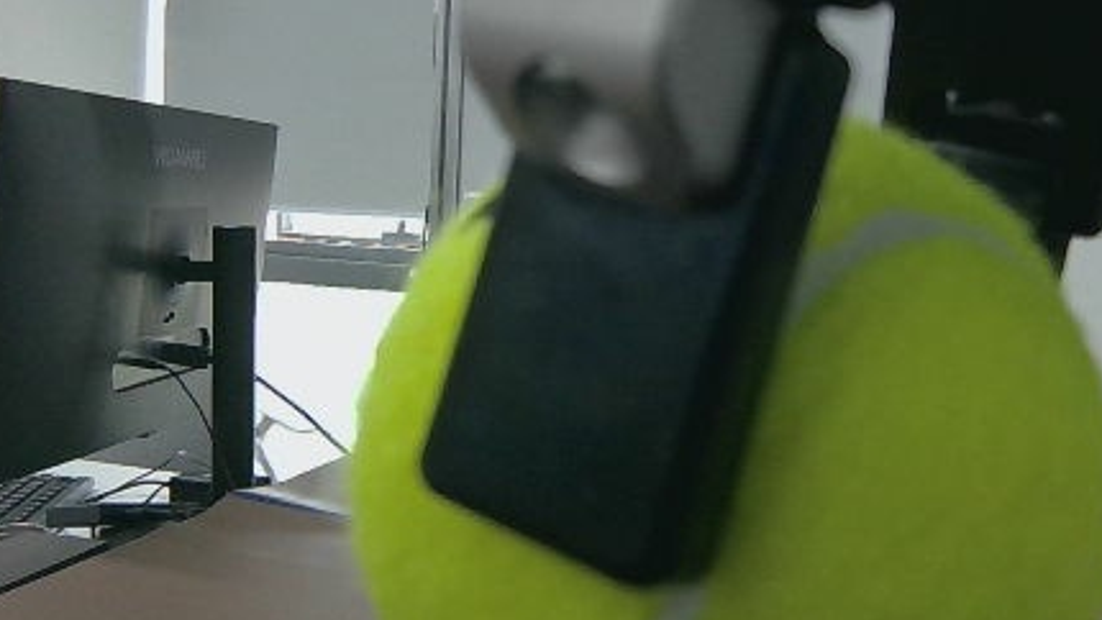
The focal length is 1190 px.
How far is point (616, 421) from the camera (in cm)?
8.2
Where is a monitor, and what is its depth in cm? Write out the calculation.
Location: (106, 293)
Edge pixels: (101, 451), (137, 104)
Apparent size = sqrt((137 - 101)**2 + (451 - 104)**2) = 349 px
Physical size ~ 31.2 cm
Depth = focal length * physical size / apparent size = 1190 * 31.2 / 349 = 106.4 cm
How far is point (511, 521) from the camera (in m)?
0.09
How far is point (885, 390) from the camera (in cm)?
8.9
